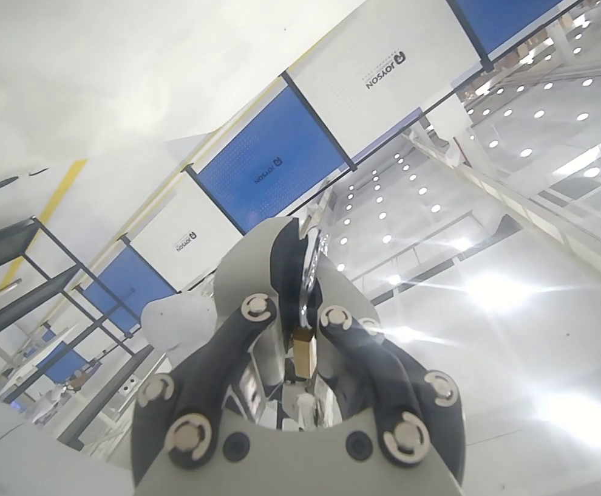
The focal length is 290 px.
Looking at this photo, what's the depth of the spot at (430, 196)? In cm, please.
Estimated at 708.1 cm.
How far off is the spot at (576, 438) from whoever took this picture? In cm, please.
Maybe 429.7 cm.
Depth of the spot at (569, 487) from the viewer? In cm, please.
Estimated at 407.2 cm.
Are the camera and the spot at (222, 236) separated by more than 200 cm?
yes
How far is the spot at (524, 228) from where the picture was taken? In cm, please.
Roughly 572.2 cm from the viewpoint.
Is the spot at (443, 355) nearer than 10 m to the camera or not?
yes
